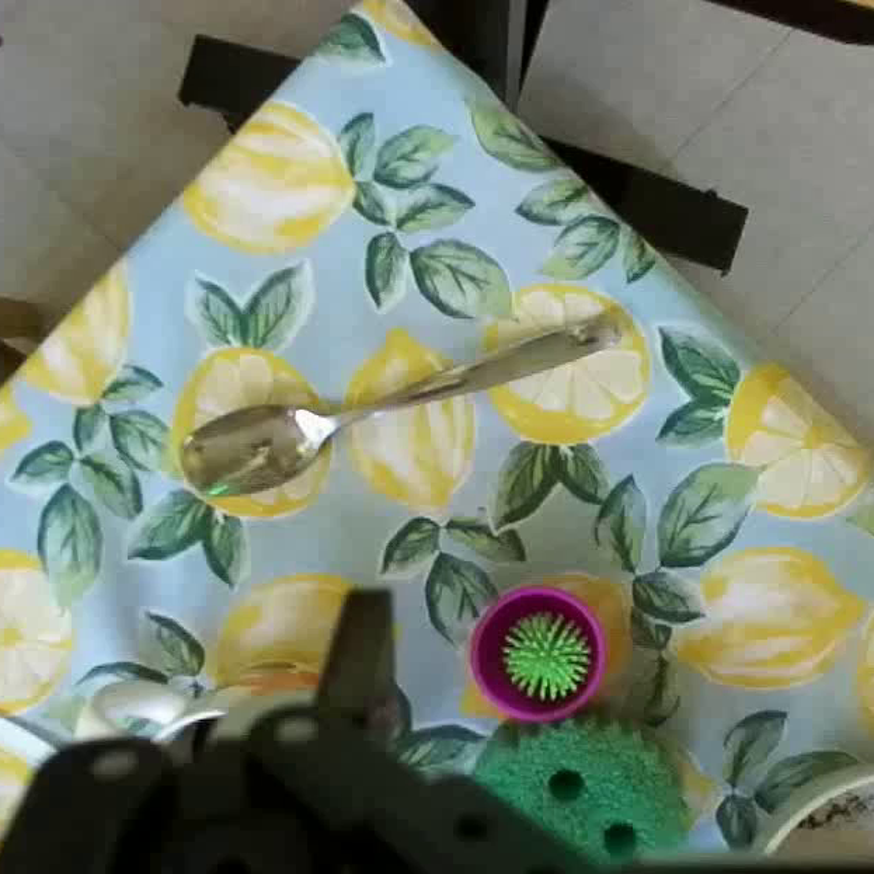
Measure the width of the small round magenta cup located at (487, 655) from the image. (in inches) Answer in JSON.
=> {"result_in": 2.4}
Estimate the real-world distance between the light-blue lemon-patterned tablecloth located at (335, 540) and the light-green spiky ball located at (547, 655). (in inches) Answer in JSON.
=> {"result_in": 4.5}
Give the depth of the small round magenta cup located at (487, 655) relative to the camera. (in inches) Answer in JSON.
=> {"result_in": 18.2}
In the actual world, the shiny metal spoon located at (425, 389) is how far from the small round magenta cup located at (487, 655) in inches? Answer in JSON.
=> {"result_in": 5.0}
